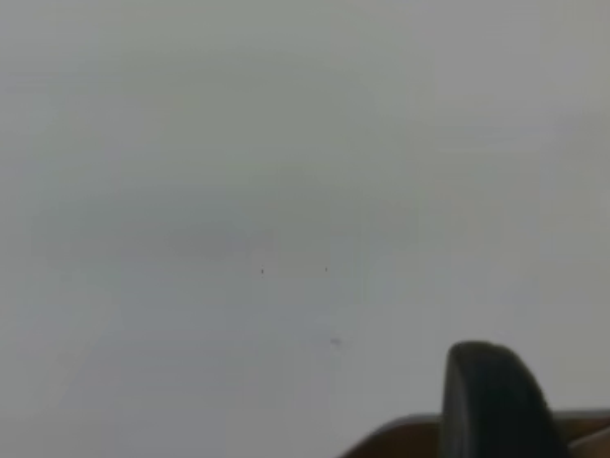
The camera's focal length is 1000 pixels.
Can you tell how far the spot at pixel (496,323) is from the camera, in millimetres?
~501 mm

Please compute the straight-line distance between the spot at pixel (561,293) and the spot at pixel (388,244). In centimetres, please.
~8.8 cm

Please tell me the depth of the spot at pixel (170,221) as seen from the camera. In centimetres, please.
~50.4 cm

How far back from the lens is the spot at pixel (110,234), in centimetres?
~49.8 cm

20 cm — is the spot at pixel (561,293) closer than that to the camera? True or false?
False

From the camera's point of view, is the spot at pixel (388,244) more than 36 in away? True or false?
False

